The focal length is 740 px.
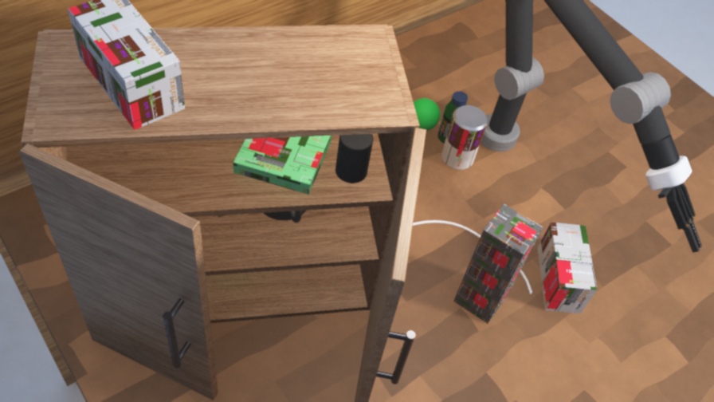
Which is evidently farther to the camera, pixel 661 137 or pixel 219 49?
pixel 661 137

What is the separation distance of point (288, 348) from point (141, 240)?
0.429m

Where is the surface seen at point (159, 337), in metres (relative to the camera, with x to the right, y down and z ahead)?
(-0.276, 0.191, 1.031)

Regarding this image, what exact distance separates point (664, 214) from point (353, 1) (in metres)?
0.774

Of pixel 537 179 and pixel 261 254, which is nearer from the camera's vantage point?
pixel 261 254

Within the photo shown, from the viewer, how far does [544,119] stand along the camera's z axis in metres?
1.581

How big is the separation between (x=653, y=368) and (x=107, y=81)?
97.6 centimetres

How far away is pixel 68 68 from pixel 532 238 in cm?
68.6

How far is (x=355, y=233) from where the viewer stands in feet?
3.777

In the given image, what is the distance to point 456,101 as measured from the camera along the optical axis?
1422 millimetres

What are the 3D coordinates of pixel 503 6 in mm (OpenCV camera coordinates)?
(358, -475, 1805)

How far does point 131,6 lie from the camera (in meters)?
0.855

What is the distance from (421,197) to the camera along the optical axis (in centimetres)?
141.4

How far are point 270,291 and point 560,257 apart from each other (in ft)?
1.633

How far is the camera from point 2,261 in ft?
7.198

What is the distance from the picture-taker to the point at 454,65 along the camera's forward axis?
5.427ft

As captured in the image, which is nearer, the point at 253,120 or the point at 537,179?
the point at 253,120

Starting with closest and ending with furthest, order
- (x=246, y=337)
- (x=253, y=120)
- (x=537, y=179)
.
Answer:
(x=253, y=120)
(x=246, y=337)
(x=537, y=179)

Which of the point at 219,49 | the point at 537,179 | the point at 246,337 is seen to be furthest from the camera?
the point at 537,179

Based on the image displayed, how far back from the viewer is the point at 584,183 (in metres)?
1.481

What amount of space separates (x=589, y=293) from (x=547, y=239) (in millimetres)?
125

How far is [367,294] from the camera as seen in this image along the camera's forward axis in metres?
1.235

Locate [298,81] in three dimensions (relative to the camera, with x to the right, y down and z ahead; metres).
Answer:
(-0.073, -0.148, 0.918)
